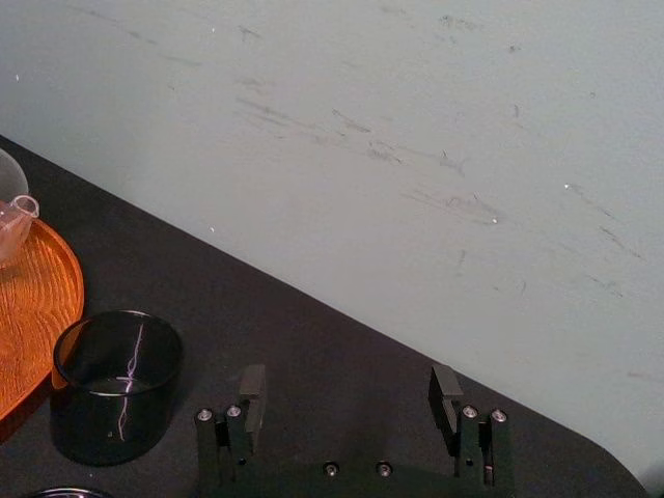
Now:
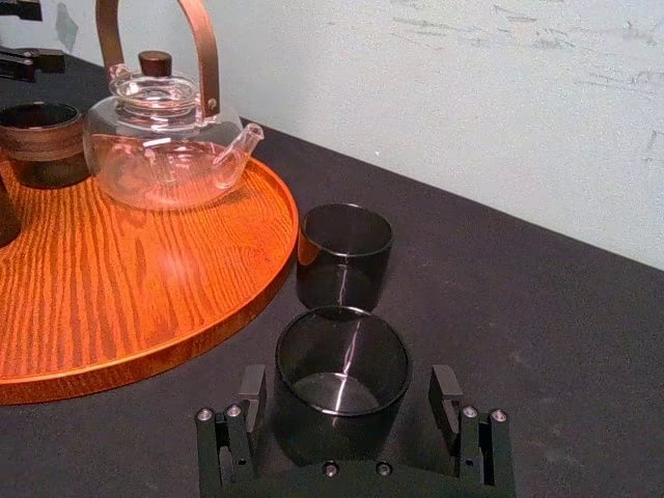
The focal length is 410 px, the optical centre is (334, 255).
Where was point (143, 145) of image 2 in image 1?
out of view
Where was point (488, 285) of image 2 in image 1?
[302, 400]
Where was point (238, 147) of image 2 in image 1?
[2, 219]
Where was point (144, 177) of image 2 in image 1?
out of view
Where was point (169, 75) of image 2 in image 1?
out of view
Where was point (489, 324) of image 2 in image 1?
[295, 453]
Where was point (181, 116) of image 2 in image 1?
out of view
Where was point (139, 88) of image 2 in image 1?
out of view
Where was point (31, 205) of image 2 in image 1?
out of view
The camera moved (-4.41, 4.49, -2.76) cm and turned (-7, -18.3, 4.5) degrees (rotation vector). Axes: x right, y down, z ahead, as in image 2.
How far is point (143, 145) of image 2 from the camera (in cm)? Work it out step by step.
In image 1: out of view, so can't triangulate
Depth ≈ 33.0 cm
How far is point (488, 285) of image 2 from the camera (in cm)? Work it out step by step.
In image 1: (302, 400)
Lens distortion: small
Corrected for the turn = (302, 400) rotated by (7, 18.3, -4.5) degrees = (443, 346)
Shift in y = 346 − 285 = 61 px
Pixels from centre = 346 − 255 = 91 px
Depth = (focal length × move down − pixels from centre × move ahead) / shift = (410 × 4.49 − 91 × (-2.76)) / 61 = (1840.9 − (-251.16)) / 61 = 2092.06 / 61 = 34.3 cm
